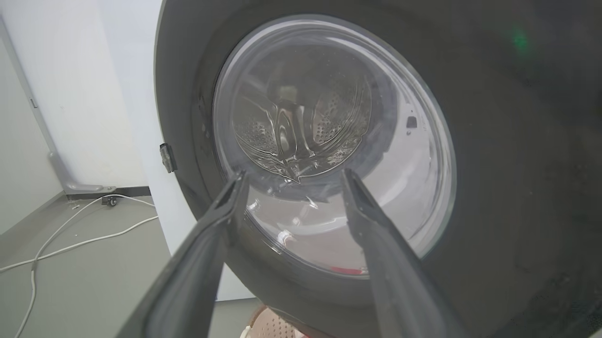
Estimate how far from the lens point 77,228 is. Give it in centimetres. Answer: 88.1cm.
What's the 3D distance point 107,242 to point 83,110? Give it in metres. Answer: 0.531m.
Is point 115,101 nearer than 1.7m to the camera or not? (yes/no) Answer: Yes.
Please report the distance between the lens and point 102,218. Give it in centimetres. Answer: 93.7cm.
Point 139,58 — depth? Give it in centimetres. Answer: 33.1cm.
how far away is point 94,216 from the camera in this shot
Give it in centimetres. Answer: 94.8cm.
